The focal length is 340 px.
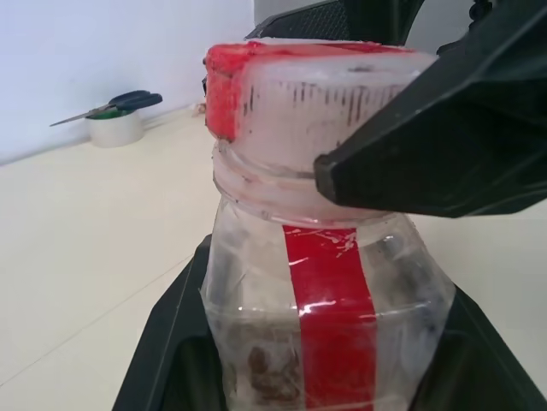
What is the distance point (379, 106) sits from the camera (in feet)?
0.186

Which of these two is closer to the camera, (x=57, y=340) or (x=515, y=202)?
(x=515, y=202)

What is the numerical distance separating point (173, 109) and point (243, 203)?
71.3cm

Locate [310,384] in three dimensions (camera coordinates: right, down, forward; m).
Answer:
(0.007, 0.031, 0.059)

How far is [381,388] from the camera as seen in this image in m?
0.059

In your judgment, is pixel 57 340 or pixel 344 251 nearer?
pixel 344 251

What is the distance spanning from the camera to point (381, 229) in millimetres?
62

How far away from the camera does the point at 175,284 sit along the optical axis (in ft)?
0.226

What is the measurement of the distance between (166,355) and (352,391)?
0.108 ft

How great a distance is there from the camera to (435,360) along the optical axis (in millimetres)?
60

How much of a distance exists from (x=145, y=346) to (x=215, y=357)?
0.012m

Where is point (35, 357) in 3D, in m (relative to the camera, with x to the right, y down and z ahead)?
(-0.164, 0.102, 0.229)

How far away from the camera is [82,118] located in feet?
1.887

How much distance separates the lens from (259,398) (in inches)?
2.39

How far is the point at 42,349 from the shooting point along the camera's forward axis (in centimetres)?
23.4

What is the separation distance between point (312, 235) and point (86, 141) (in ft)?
2.068

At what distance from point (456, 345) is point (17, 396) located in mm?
259

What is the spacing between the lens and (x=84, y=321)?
25.4 centimetres

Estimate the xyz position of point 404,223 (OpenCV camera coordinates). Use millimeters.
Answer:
(26, 3, 65)
